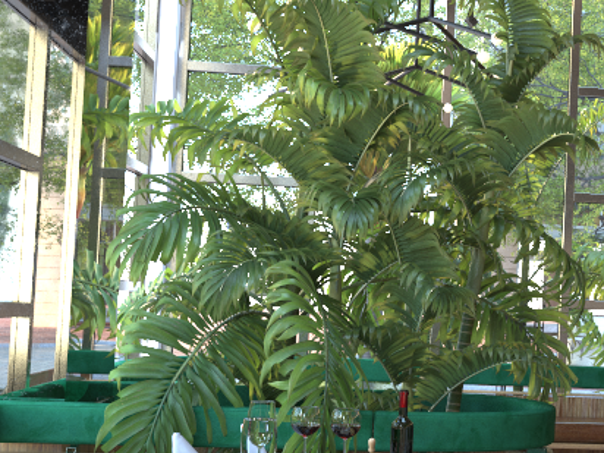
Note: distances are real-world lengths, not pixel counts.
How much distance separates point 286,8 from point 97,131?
0.98 metres

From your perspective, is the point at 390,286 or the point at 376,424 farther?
the point at 390,286

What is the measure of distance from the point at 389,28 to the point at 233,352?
2.37 meters

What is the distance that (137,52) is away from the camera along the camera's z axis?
9299 millimetres

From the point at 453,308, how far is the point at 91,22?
6.35ft

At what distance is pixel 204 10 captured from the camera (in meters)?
9.98

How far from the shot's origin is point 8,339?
18.5 feet

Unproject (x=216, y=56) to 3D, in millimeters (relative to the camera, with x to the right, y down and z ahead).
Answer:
(-612, -1256, 9958)

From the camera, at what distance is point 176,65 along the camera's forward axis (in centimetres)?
984

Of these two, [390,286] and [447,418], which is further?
[390,286]

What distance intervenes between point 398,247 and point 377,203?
0.36 m

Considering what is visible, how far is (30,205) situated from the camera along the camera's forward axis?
18.6ft

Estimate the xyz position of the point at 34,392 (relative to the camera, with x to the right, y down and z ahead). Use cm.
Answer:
(-106, 68, 562)

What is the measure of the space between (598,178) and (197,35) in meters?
3.18

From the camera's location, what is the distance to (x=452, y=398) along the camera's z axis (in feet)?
20.6

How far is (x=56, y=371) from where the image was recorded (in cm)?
562

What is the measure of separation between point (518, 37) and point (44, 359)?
2621 millimetres

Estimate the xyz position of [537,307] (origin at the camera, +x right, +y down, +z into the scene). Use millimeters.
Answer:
(1764, 612, 9745)

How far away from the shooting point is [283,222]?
20.2 feet

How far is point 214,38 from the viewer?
9963 millimetres
